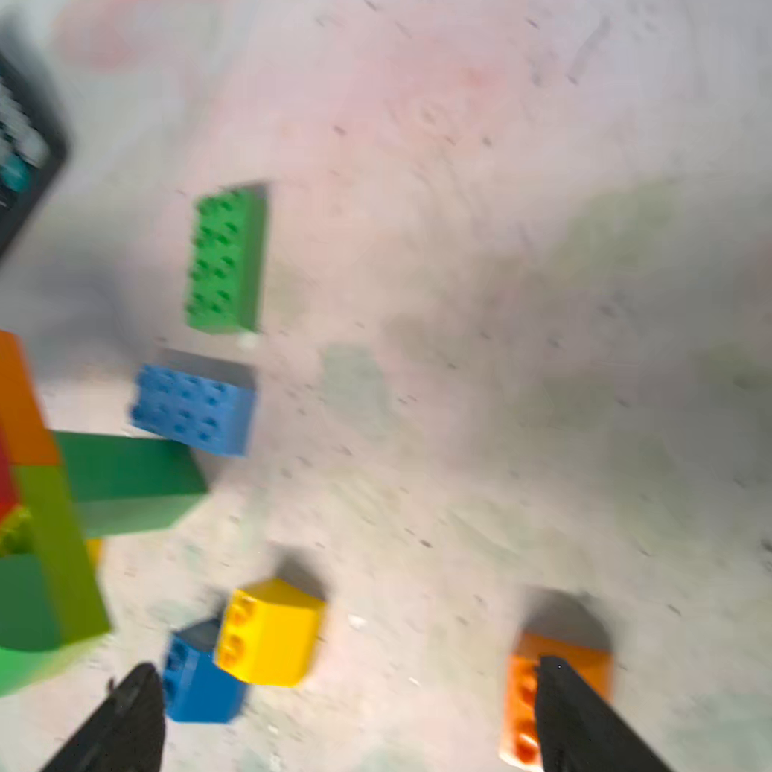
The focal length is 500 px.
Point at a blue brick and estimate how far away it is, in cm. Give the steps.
Pixel: (196, 410)
Endpoints: (184, 442), (200, 378)
Size in pixels = √((200 − 184)² + (442 − 378)²) = 66 px
True size ≈ 3.1 cm
Depth = focal length × true size / size in pixels = 500 × 3.1 / 66 = 23.5 cm
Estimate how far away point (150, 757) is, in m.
0.088
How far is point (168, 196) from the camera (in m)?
0.317
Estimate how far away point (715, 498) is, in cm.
17.1
